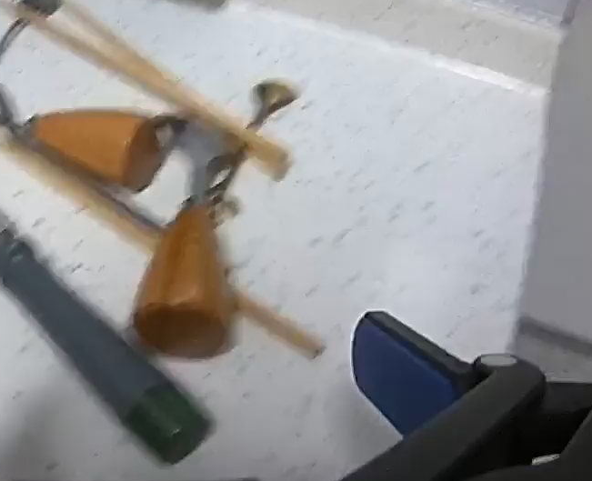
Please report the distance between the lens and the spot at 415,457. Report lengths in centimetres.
7.3
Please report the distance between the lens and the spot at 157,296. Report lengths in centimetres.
21.6
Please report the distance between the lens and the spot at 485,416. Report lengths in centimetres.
8.2
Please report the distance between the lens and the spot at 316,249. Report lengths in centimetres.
28.6
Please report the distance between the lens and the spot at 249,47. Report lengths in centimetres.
38.3
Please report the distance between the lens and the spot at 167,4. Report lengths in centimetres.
40.7
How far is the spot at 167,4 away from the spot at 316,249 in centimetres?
21.4
